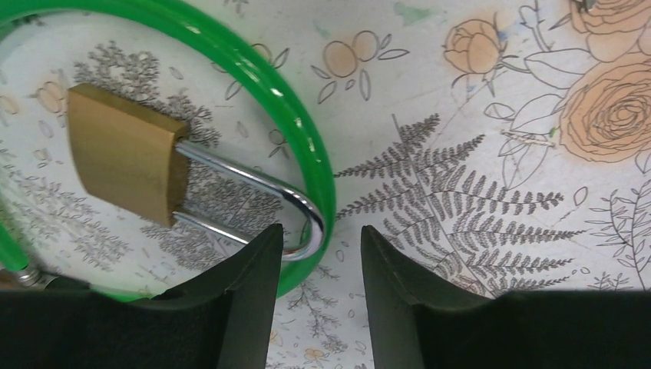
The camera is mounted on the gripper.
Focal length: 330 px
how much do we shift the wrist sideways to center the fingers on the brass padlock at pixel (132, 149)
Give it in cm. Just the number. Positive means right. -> -7.7
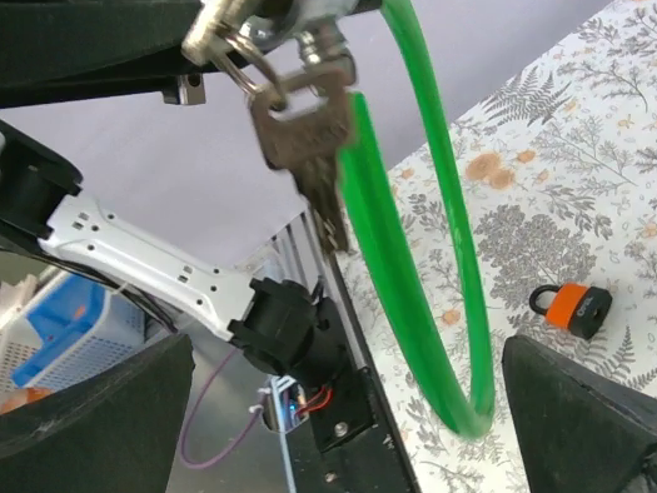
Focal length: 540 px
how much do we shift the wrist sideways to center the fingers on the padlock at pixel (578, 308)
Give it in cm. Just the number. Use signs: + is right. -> 19.9
